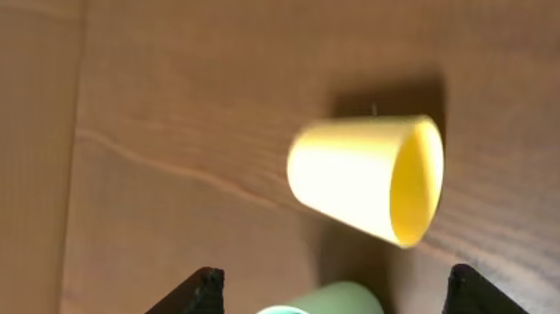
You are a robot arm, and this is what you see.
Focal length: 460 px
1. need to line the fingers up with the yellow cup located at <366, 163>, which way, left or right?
The yellow cup located at <366, 163>? right.
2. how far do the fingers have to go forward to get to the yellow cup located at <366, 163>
The yellow cup located at <366, 163> is 156 millimetres ahead.
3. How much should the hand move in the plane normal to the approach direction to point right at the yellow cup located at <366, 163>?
The alignment correction needed for the yellow cup located at <366, 163> in the gripper's frame is 25 millimetres right and 61 millimetres down.
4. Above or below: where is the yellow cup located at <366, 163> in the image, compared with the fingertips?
The yellow cup located at <366, 163> appears above the fingertips in the image.
